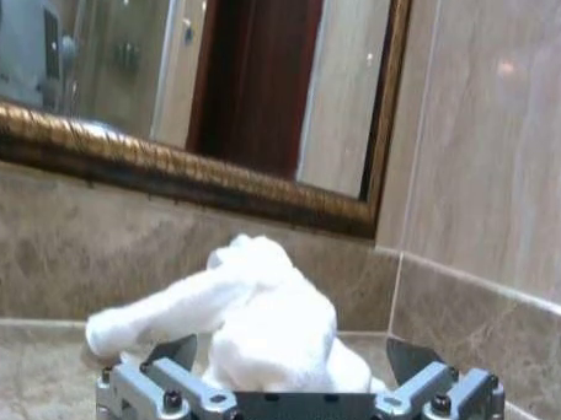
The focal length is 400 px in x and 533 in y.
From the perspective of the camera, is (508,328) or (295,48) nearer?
(508,328)

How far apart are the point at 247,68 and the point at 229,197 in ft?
3.348

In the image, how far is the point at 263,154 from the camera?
1280mm

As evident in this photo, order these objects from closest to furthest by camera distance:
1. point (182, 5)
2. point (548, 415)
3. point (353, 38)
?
1. point (548, 415)
2. point (353, 38)
3. point (182, 5)

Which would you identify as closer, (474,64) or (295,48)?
(474,64)

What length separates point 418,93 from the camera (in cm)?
73.3

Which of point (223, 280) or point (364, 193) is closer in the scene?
point (223, 280)

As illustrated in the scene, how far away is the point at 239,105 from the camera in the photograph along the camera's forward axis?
4.816ft

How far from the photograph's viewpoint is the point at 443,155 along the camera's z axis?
0.699 m

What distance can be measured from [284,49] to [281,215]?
81.3 cm

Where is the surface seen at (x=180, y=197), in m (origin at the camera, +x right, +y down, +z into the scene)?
(-0.119, -0.012, 0.473)

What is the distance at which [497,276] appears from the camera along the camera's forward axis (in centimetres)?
59.8

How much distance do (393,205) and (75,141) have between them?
50.9 centimetres

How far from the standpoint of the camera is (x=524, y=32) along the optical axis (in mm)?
617

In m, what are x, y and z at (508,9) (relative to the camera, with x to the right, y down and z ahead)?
(0.362, -0.240, 0.640)

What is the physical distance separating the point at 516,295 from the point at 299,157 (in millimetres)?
549

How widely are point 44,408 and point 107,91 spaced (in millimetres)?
499

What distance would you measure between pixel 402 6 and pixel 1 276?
620mm

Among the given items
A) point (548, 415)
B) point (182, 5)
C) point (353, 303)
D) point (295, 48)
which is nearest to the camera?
point (548, 415)

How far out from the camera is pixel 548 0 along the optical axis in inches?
23.43

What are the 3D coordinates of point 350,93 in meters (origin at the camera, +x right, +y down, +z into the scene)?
(0.154, -0.194, 0.894)

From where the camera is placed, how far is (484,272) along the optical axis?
24.22 inches

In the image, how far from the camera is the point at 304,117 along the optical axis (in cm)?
100.7
